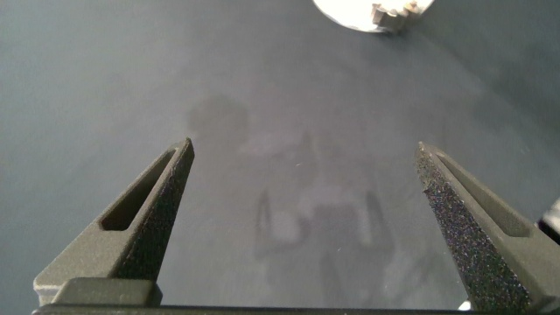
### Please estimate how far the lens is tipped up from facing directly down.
10 degrees

